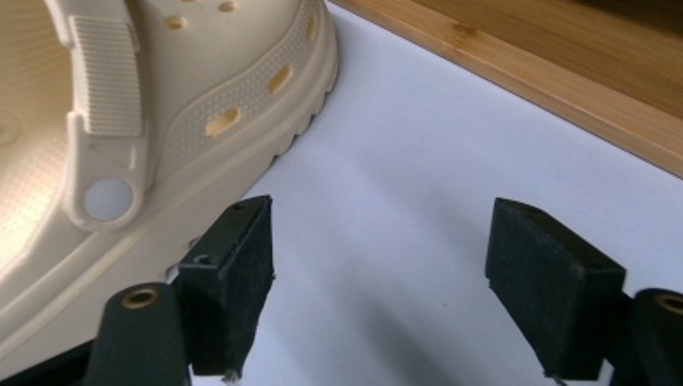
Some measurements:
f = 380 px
Q: distance camera the spot at [579, 276]
I need it in centimetres. Return JSON.
A: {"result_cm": 6.7}
Q: From where this photo was taken, how far away is the spot at [620, 337], in centimetres? Return JSON.
A: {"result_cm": 6.7}
Q: Judging by depth only, is the spot at [206, 156] nearer to the viewer than the spot at [285, 186]? Return JSON.
A: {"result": true}
